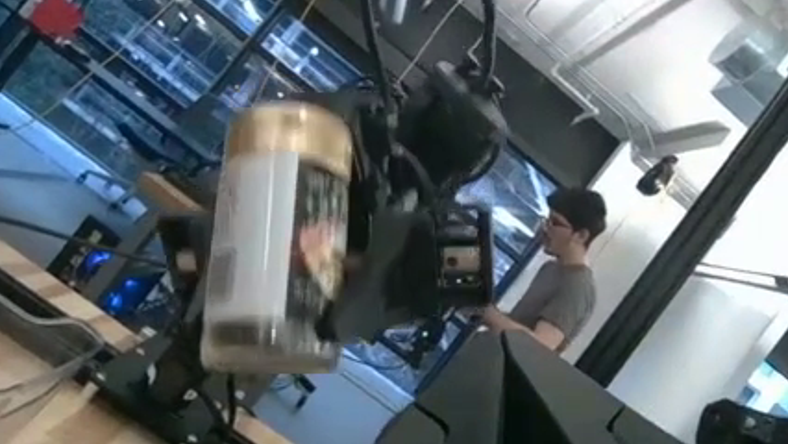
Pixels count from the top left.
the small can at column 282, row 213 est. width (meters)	0.06
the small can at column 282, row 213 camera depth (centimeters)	25
